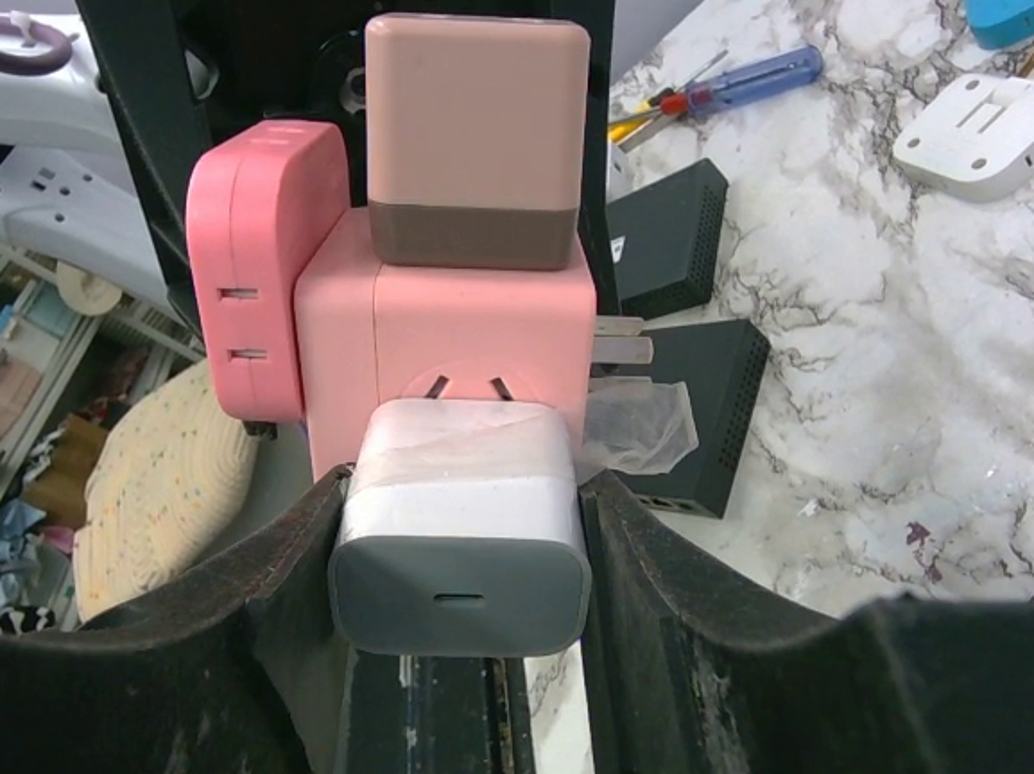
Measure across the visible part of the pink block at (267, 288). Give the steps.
True size ≈ 6.1 cm
Edge pixels: (267, 122), (267, 420)
Apparent size = 420 − 122 = 298 px
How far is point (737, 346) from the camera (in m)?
0.353
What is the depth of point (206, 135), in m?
0.174
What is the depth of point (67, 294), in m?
2.344
